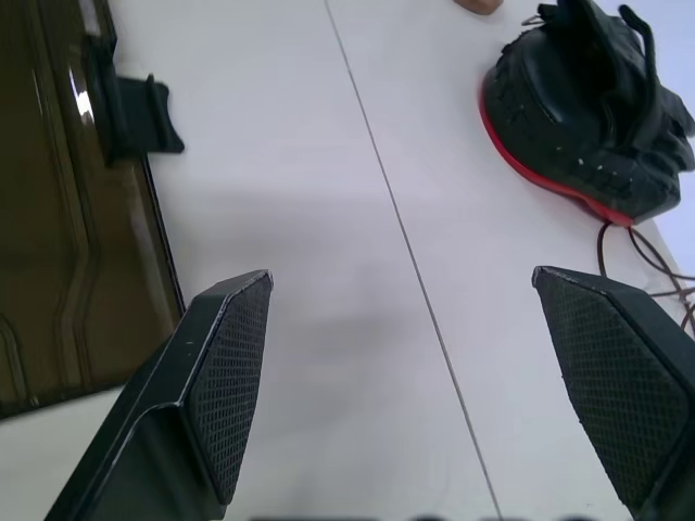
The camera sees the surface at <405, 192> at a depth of 24 centimetres.
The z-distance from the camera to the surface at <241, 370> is 8 centimetres.
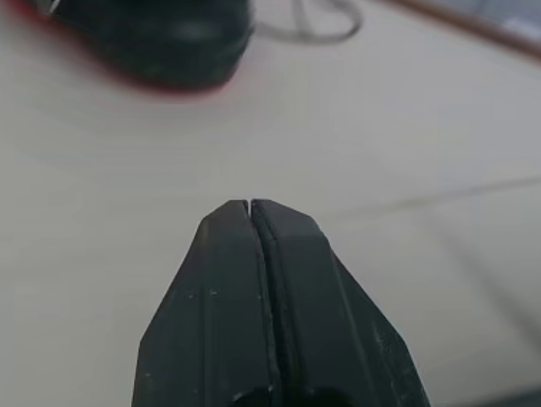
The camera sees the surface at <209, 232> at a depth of 8 centimetres.
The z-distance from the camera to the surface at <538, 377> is 25 centimetres.
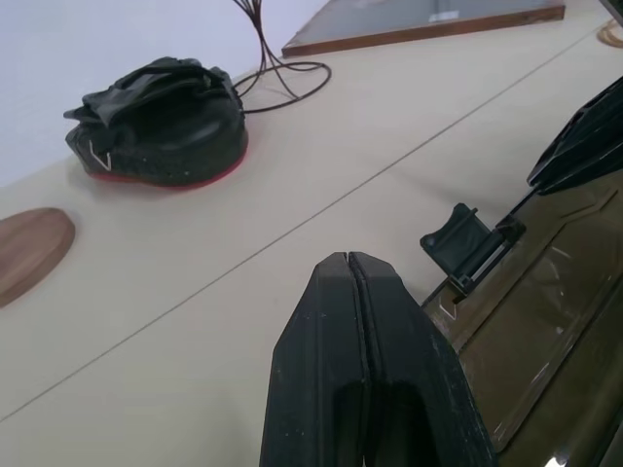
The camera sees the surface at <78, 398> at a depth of 22 centimetres.
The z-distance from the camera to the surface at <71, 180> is 47 centimetres.
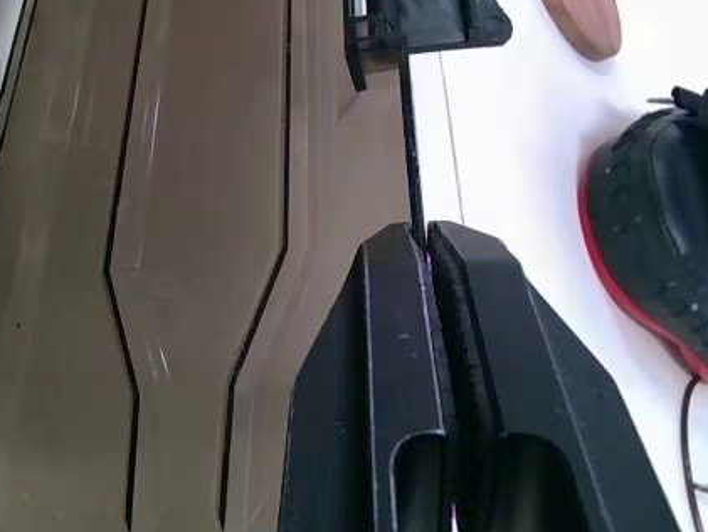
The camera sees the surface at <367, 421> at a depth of 6 centimetres.
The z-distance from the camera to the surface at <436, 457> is 6 centimetres.
